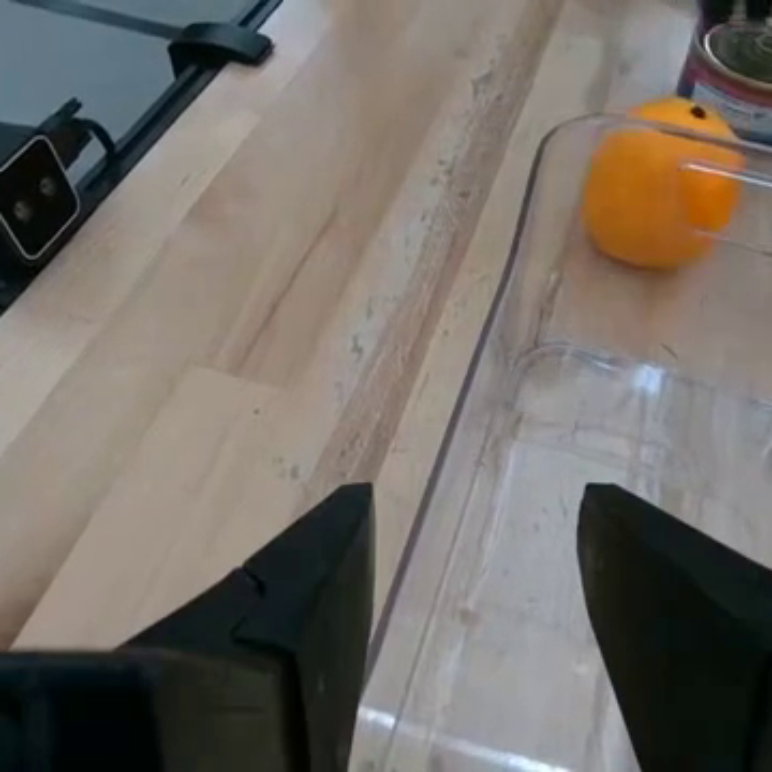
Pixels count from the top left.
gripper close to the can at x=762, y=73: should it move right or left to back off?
left
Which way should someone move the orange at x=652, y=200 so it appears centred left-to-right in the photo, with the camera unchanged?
left
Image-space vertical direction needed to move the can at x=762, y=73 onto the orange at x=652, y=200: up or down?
down
